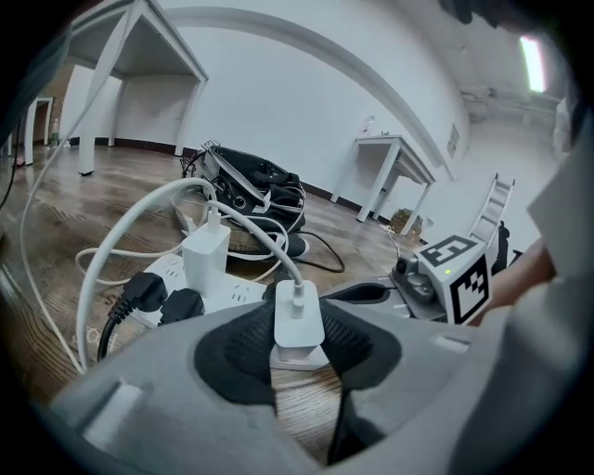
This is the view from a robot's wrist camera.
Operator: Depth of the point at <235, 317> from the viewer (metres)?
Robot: 0.061m
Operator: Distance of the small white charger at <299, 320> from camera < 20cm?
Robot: Yep
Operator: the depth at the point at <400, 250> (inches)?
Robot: 32.2in
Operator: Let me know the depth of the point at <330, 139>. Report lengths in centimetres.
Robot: 124.2cm
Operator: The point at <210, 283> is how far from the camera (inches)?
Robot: 4.7in
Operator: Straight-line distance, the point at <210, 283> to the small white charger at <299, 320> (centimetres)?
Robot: 9.3cm
